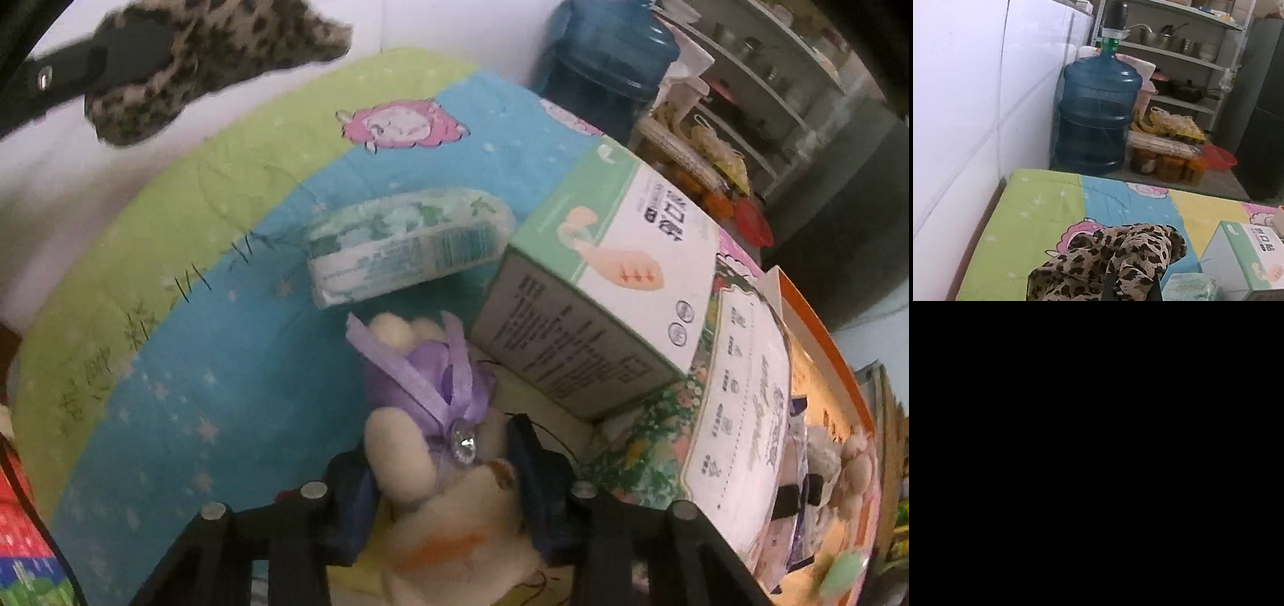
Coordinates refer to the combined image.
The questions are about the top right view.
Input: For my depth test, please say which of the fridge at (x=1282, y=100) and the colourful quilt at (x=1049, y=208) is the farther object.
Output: The fridge, I'd say.
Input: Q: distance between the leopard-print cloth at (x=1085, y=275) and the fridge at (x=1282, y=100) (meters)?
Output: Straight line: 2.100m.
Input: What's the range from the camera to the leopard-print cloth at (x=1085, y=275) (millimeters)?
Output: Roughly 123mm.
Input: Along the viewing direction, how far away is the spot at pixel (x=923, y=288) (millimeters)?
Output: That's 170mm.
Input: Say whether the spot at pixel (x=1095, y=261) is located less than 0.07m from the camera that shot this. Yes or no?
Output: No
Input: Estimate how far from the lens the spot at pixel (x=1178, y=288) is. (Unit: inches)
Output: That's 8.2in.
